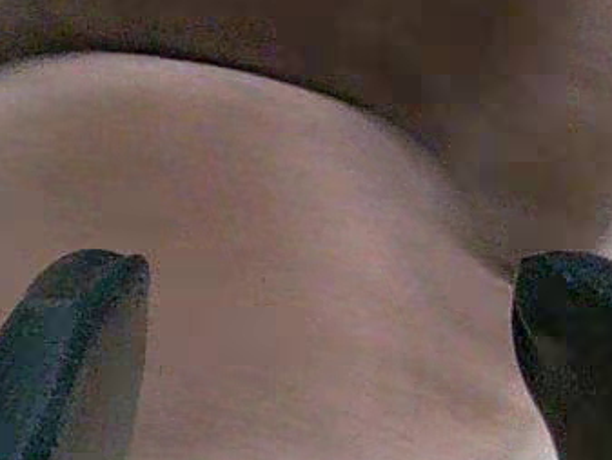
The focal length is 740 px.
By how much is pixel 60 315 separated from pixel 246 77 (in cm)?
76.5

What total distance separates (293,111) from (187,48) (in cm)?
15.1

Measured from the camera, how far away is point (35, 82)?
0.777 m

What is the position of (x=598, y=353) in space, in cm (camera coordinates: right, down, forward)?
(3.2, 1.3, 8.2)

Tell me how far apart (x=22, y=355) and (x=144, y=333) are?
0.034 metres

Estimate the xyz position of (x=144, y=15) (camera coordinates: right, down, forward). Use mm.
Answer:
(-181, -238, 808)

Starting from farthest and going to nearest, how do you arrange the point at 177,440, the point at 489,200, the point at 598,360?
the point at 489,200 > the point at 177,440 > the point at 598,360

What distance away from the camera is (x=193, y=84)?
2.595 ft

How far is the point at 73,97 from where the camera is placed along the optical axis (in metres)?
0.752

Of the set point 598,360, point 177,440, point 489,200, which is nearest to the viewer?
point 598,360

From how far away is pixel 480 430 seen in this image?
1.804ft

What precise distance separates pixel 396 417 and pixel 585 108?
0.257 metres

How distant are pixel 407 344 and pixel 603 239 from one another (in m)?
0.168

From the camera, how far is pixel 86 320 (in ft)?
0.243

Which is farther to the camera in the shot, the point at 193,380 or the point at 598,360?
the point at 193,380

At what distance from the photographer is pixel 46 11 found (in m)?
0.794

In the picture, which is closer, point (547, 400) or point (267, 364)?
point (547, 400)

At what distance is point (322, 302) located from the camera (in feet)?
1.866

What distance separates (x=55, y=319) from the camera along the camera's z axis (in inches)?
2.93

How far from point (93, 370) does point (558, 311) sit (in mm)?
56

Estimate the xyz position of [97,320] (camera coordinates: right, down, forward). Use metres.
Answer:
(-0.022, 0.009, 0.075)

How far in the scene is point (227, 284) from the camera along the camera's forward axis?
1.846ft
